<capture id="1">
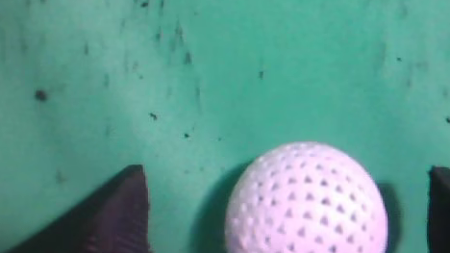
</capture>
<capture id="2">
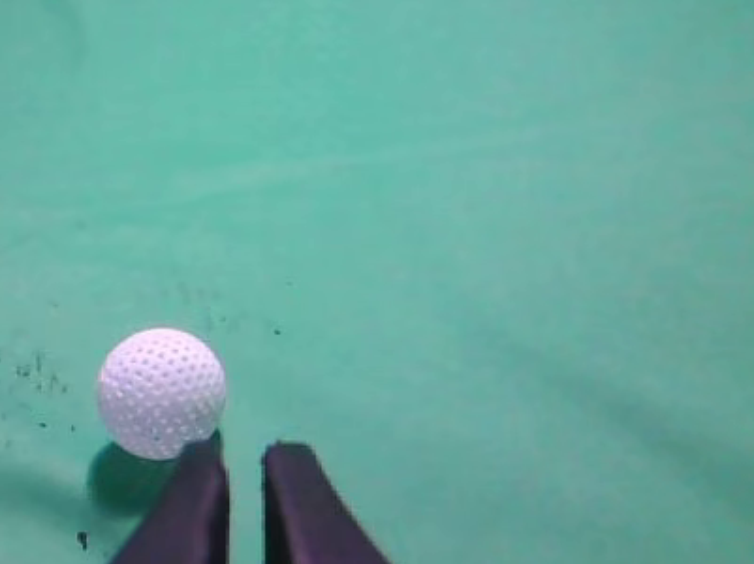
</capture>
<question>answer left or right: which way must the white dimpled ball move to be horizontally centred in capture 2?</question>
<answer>right</answer>
